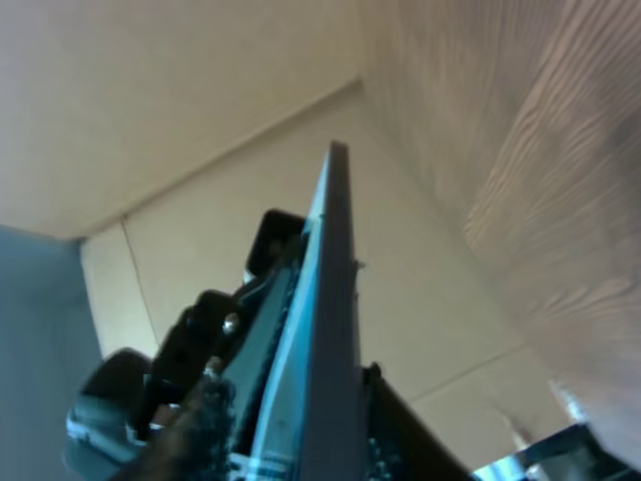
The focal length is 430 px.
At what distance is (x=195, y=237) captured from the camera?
101.9cm

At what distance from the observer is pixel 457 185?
0.635 m

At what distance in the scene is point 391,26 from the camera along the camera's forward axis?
0.524 meters

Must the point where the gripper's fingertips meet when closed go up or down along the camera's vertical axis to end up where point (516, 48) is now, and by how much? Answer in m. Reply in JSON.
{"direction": "up", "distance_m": 0.176}

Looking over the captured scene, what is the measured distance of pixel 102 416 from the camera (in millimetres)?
222

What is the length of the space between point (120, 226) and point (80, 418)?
3.040ft

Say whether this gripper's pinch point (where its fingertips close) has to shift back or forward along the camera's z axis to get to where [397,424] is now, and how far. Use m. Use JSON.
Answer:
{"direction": "back", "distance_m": 0.018}

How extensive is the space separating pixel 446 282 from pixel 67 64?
0.748 metres

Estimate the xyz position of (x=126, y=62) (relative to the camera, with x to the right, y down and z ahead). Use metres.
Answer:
(-0.279, -0.256, 0.609)

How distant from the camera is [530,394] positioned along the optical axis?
818mm

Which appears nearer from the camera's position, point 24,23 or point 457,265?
point 24,23

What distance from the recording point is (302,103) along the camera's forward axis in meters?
0.881

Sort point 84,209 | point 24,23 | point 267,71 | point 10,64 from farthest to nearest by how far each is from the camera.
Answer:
1. point 84,209
2. point 267,71
3. point 10,64
4. point 24,23

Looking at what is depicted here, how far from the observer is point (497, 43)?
33.9 cm

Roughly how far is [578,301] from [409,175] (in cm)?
48.5

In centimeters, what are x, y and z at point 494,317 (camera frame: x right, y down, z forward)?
(33.9, 15.0, 85.4)

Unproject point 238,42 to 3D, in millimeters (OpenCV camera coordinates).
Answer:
(-127, -306, 661)

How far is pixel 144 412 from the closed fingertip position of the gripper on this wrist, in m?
0.118

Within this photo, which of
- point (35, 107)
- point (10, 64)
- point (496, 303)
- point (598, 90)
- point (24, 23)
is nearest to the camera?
point (598, 90)

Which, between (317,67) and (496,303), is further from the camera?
(496,303)

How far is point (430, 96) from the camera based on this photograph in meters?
0.537

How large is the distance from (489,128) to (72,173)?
28.54 inches

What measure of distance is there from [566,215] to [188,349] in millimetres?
346

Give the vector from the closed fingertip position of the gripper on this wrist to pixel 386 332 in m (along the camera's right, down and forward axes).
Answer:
(0.139, 0.154, 0.802)

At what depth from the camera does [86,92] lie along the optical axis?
24.85 inches

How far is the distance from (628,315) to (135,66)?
673 mm

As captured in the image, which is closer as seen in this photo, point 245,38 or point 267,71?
point 245,38
